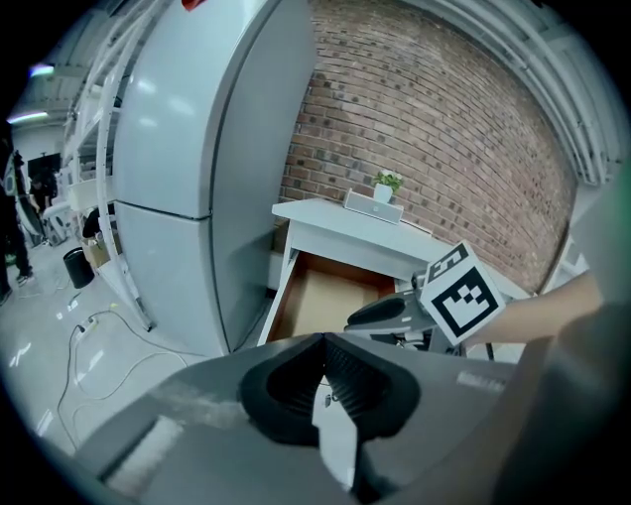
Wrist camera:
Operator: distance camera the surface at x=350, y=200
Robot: 56 centimeters
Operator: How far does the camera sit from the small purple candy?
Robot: no small purple candy in this image
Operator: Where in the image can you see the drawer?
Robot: x=324, y=297
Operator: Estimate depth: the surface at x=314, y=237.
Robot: 32 centimeters
